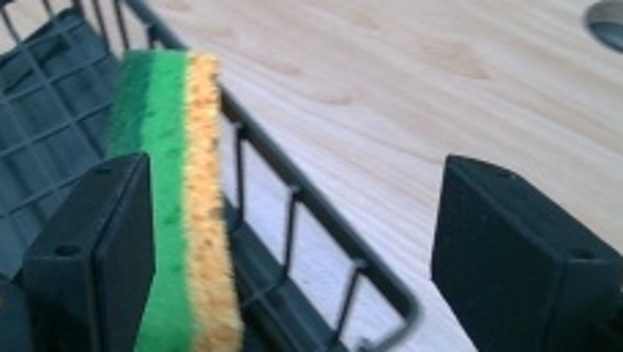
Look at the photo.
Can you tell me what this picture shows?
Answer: A green and yellow sponge stands in a dark wire rack on a light wood-grain surface, with two black gripper fingers in the foreground.
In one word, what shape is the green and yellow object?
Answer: Rectangular
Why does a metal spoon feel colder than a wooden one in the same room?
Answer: Metal conducts heat away from your hand faster than wood does.
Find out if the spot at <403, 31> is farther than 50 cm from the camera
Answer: Nope
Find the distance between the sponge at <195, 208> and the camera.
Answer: I'd say 13.7 cm.
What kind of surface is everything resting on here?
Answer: A light wood-grain surface
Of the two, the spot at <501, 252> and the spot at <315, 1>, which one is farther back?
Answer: The spot at <315, 1> sits farther back.
